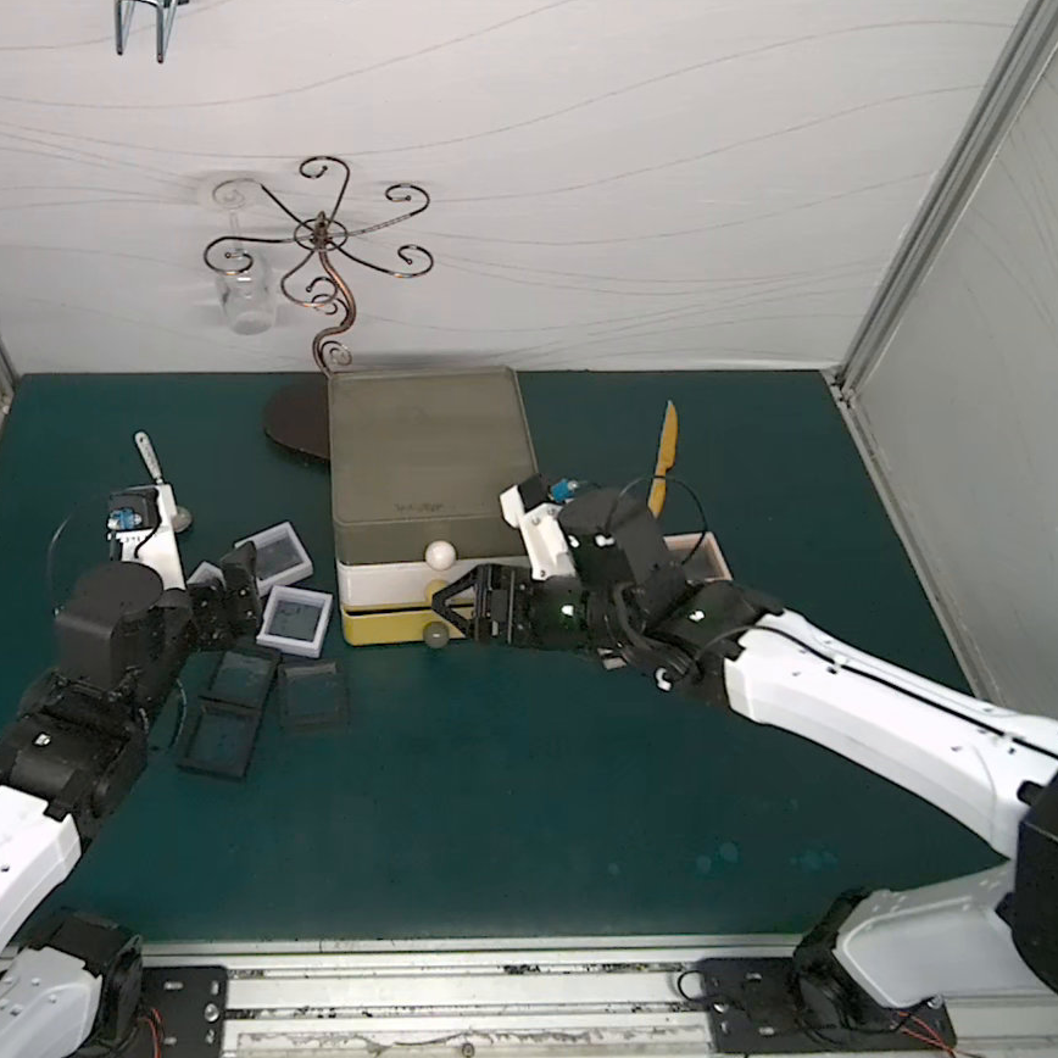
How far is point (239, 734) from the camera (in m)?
0.900
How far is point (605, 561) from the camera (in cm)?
64.3
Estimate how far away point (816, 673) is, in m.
0.547
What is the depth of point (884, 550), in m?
1.078
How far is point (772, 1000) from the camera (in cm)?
75.4
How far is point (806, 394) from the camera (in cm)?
122.5
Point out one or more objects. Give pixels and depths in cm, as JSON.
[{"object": "yellow wooden knife", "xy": [669, 422], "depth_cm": 119.0}, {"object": "clear glass cup", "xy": [248, 311], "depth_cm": 105.5}, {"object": "dark metal scroll stand", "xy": [313, 280], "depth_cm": 86.0}]
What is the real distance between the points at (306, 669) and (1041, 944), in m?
0.651
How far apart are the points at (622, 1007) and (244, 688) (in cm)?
45.8
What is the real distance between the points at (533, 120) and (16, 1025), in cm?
92.8
